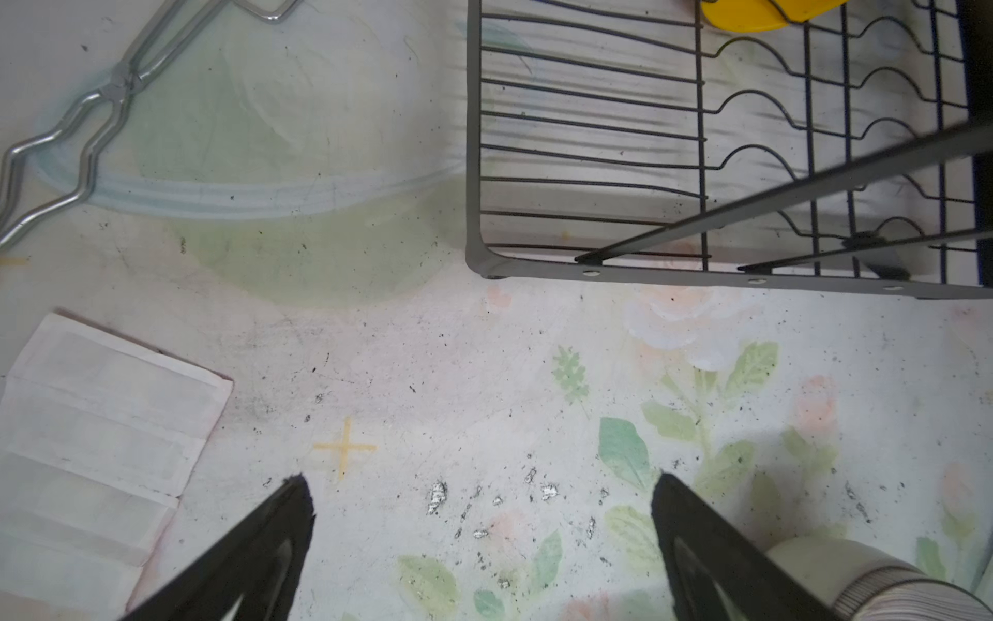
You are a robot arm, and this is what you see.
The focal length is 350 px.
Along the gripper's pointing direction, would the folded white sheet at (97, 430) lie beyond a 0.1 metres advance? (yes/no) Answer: no
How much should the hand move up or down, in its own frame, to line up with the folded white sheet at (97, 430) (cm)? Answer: down: 4.3 centimetres
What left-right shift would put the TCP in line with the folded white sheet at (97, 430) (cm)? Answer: left: 18.8 centimetres
